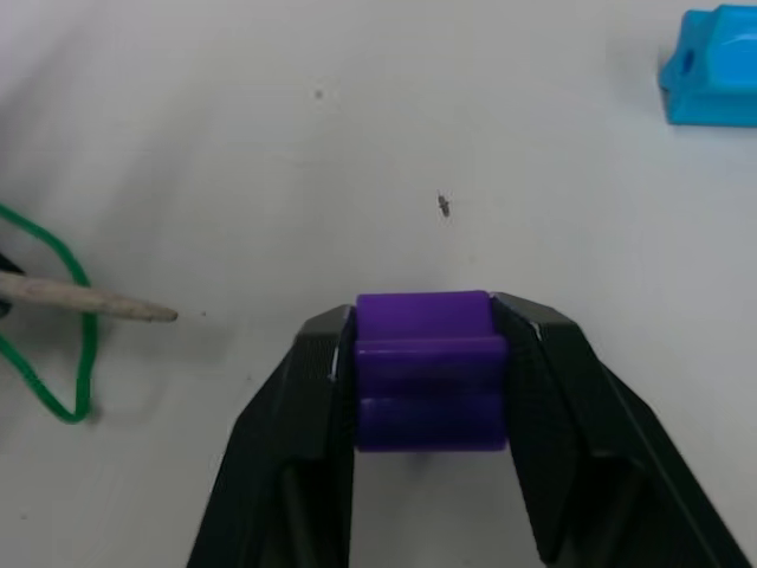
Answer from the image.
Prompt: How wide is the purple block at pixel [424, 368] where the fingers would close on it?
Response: about 2.6 centimetres

